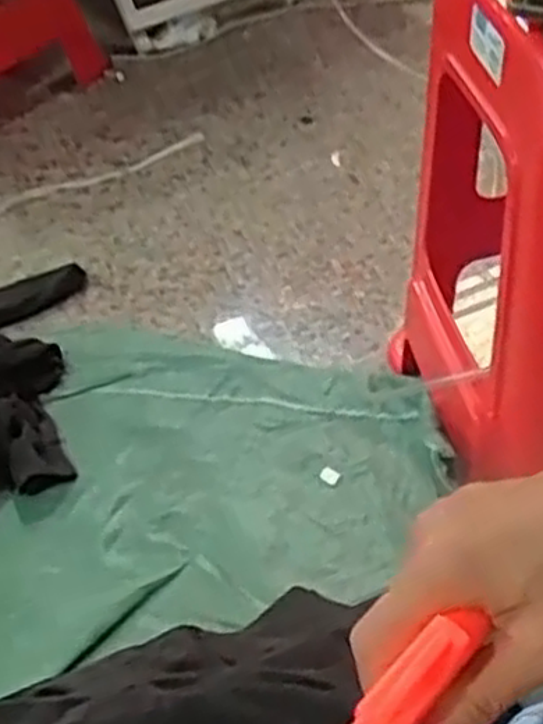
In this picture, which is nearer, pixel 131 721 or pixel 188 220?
pixel 131 721

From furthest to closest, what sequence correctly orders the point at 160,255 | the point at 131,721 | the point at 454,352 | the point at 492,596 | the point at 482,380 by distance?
1. the point at 160,255
2. the point at 454,352
3. the point at 482,380
4. the point at 131,721
5. the point at 492,596

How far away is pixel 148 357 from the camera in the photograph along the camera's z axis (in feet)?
3.870

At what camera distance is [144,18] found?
5.214 ft

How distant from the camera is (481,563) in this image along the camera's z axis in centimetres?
32.3

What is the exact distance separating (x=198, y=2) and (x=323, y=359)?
2.584 ft

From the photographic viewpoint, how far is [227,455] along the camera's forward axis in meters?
1.050

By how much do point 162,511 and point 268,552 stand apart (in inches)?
5.01

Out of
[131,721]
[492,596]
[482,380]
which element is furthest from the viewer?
[482,380]

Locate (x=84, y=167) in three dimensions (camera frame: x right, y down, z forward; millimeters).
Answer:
(-267, -278, 1474)

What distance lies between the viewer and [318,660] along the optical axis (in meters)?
0.702

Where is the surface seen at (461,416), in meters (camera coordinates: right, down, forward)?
(0.177, 0.051, 0.874)

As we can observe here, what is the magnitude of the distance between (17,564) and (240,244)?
0.537m

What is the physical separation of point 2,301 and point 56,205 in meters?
0.219

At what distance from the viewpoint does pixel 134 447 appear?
3.556 ft

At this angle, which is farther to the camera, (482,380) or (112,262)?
(112,262)

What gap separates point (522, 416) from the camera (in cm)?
73.8

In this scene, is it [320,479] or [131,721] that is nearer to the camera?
[131,721]

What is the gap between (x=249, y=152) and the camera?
4.817 feet

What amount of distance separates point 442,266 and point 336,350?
197 mm

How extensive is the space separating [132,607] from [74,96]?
969 mm

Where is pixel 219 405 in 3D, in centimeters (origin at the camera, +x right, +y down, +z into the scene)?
(-5.8, 5.2, 110.9)

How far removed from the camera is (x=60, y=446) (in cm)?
108.0
